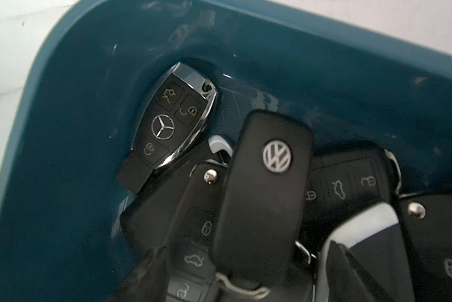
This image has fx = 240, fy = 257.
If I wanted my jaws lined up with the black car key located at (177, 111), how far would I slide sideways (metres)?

Left by 0.04 m.

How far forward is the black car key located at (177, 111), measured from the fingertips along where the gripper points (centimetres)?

5 cm.

